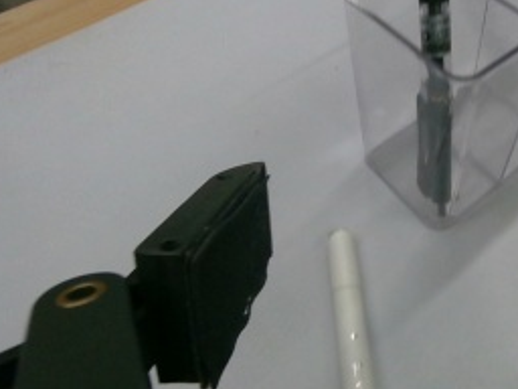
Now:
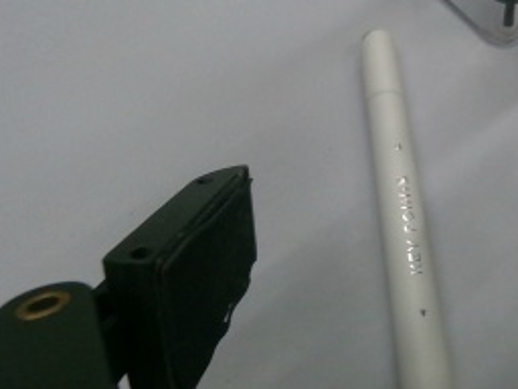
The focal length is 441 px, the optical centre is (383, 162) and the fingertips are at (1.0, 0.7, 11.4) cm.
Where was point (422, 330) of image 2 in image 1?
out of view
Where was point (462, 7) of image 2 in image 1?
[406, 196]
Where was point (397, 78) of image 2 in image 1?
[355, 271]
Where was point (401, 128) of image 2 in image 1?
[358, 318]
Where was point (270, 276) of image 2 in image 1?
out of view
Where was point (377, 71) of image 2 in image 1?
[339, 268]
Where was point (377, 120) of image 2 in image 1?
[339, 312]
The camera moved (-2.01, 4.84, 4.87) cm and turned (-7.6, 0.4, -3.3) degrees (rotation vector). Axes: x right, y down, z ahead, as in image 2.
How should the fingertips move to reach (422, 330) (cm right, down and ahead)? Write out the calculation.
Match in image 1: out of view, so can't triangulate
Depth by eye ≈ 10.8 cm
Right of the camera = (x - centre x) · depth / focal length = (422 - 383) · 10.8 / 441 = 1.0 cm
Down from the camera = (y - centre y) · depth / focal length = (330 - 162) · 10.8 / 441 = 4.1 cm
Offset = (right, down, depth) - fingertips = (1.0, 4.1, 10.8) - (1.0, 0.7, 11.4) = (0.0, 3.4, -0.6) cm
If I closed now, would that point be between the fingertips? no
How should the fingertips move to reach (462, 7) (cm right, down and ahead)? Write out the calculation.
Match in image 1: (406, 196)
Lens distortion: small
Without the rotation = (406, 196) rotated by (7.6, -0.4, 3.3) degrees = (403, 139)
Shift in y = 139 - 7 = 132 px
Pixels from centre = 139 - 162 = -23 px
Depth = (focal length · move down - pixels from centre · move ahead) / shift = (441 · 4.84 - (-23) · 4.87) / 132 = (2134.44 - (-112.01)) / 132 = 2246.45 / 132 = 17.0 cm
Right of the camera = (x - centre x) · depth / focal length = (462 - 383) · 17.0 / 441 = 3.0 cm
Down from the camera = (y - centre y) · depth / focal length = (7 - 162) · 17.0 / 441 = -6.0 cm
Offset = (right, down, depth) - fingertips = (3.0, -6.0, 17.0) - (1.0, 0.7, 11.4) = (2.0, -6.7, 5.6) cm
If I closed now, would that point be between the fingertips? no
